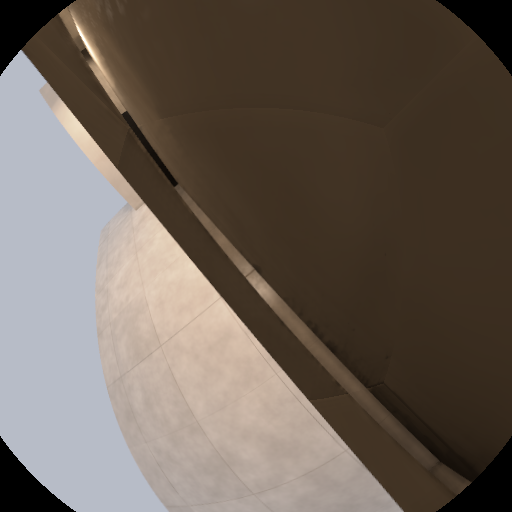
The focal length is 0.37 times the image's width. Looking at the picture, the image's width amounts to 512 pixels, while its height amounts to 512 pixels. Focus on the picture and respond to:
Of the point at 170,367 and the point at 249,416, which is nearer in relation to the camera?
the point at 249,416

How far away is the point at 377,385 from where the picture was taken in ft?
1.280

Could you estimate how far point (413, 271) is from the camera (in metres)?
0.086

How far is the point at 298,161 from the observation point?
116mm

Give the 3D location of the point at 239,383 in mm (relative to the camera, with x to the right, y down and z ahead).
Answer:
(-91, 703, 874)

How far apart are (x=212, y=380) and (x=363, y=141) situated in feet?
3.934

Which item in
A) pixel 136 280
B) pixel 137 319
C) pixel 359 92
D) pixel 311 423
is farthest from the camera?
pixel 136 280

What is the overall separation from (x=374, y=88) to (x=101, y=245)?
3.568m

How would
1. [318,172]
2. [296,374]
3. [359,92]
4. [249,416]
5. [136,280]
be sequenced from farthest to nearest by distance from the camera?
[136,280]
[249,416]
[318,172]
[359,92]
[296,374]

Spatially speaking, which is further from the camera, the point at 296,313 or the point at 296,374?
the point at 296,313

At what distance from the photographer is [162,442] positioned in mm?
717

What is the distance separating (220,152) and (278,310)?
951 millimetres

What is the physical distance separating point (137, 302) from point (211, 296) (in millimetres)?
813

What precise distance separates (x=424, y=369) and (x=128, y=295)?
203.5cm

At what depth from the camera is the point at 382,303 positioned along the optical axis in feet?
0.464

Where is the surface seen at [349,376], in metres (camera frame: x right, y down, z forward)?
(0.465, 0.599, 0.724)

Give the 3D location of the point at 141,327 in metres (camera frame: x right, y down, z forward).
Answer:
(-0.946, 0.590, 1.282)

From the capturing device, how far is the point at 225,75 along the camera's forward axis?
0.091 metres

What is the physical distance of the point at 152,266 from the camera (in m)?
1.618

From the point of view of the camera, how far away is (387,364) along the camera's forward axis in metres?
0.219

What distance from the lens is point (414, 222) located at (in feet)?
0.222

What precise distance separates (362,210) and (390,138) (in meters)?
0.051

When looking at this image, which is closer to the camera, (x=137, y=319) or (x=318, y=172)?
(x=318, y=172)
